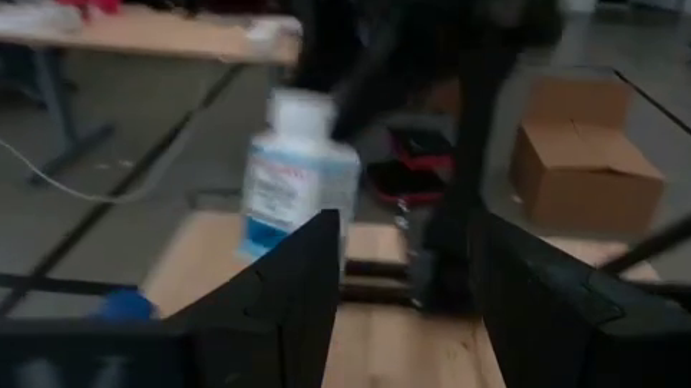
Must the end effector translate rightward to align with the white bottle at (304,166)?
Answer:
no
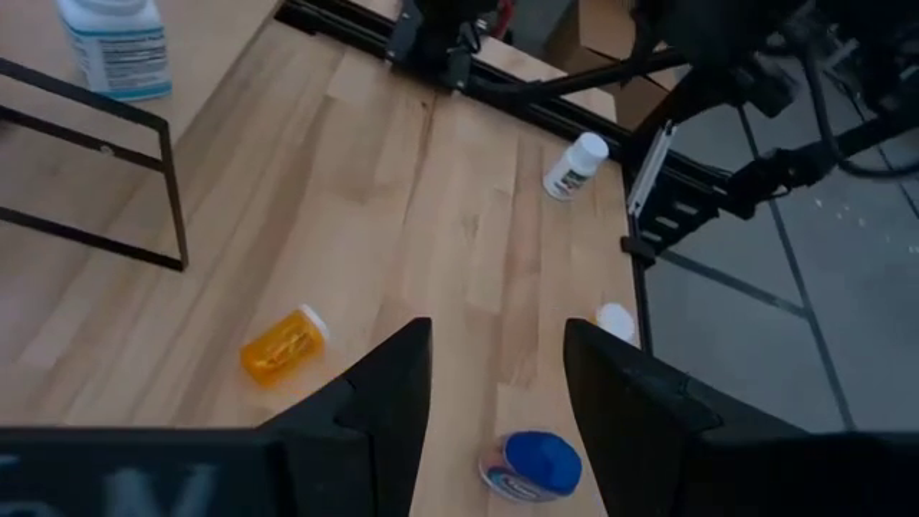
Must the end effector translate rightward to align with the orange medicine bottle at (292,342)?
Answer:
no
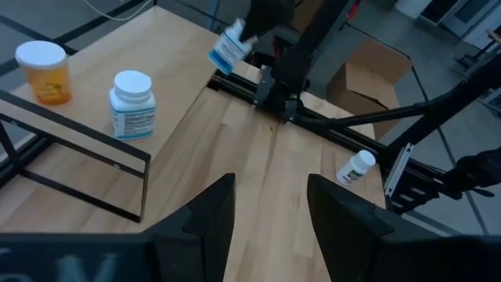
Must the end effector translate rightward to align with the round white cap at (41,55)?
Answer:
no
